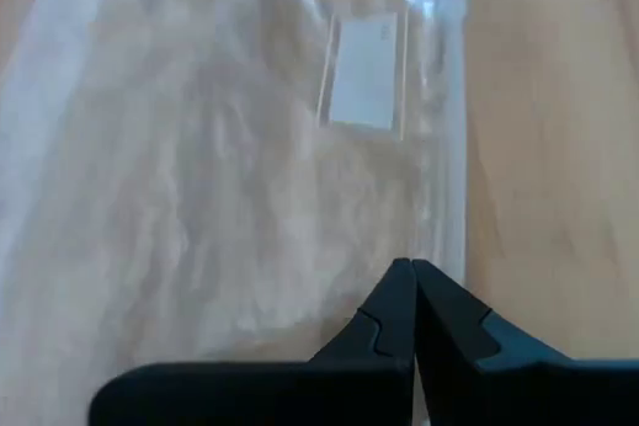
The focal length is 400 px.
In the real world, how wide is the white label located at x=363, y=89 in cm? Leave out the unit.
2.0

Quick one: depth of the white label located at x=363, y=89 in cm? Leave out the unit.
13.2

